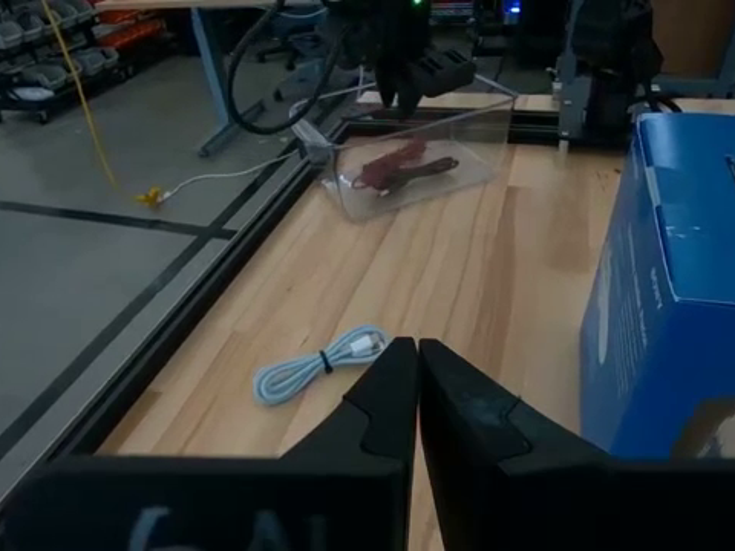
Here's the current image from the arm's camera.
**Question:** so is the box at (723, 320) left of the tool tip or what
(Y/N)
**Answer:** N

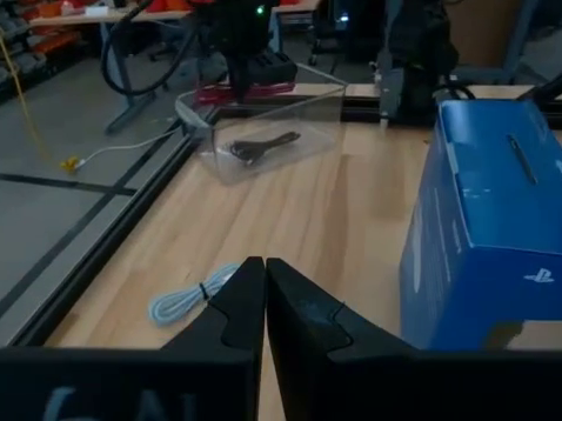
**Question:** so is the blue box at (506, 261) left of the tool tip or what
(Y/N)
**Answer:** N

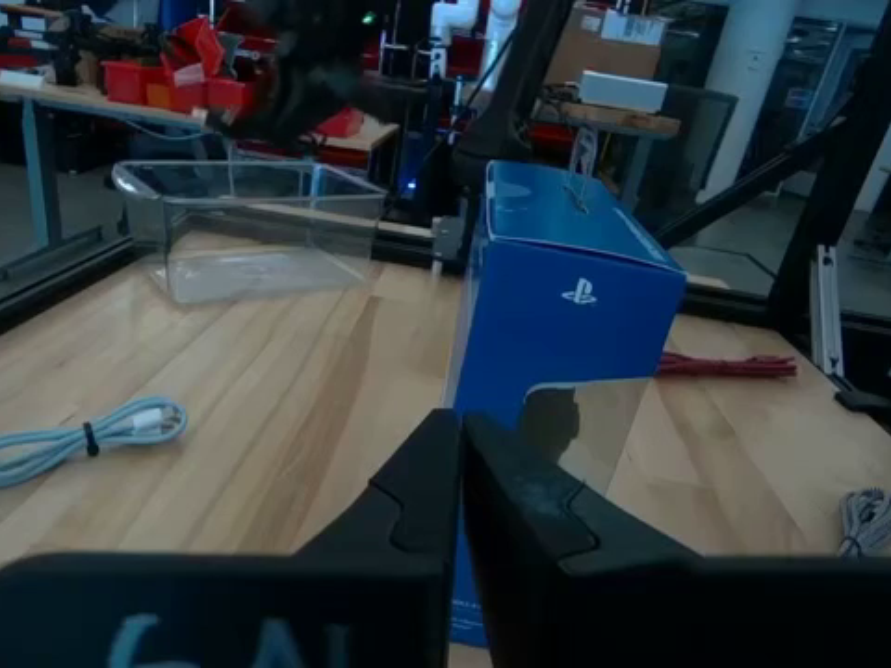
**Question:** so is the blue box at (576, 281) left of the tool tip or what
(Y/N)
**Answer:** N

